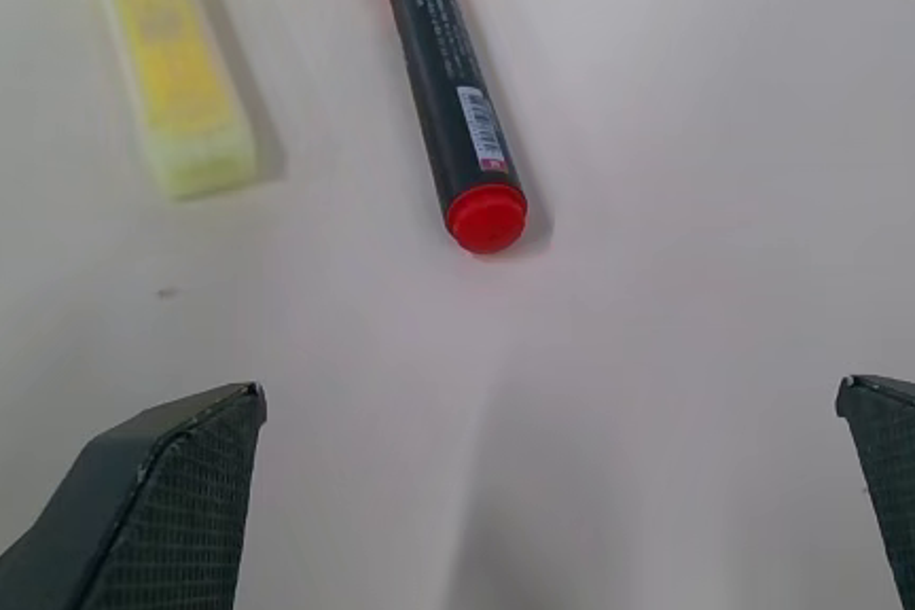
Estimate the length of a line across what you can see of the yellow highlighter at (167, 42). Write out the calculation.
Real size ~ 2.4 cm
Endpoints: (119, 56), (211, 30)
Size in pixels = sqrt((211 - 119)**2 + (56 - 30)**2) = 96 px
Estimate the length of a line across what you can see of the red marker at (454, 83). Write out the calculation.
Real size ~ 1.8 cm
Endpoints: (413, 96), (482, 75)
Size in pixels = sqrt((482 - 413)**2 + (96 - 75)**2) = 72 px
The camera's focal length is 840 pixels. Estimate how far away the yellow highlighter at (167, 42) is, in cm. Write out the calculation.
Depth = focal length * real size / size in pixels = 840 * 2.4 / 96 = 21.0 cm
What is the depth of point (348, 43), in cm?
23.6
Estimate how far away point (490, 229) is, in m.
0.18
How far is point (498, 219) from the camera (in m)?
0.18
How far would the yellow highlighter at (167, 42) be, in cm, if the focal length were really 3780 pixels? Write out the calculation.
Depth = focal length * real size / size in pixels = 3780 * 2.4 / 96 = 94.5 cm
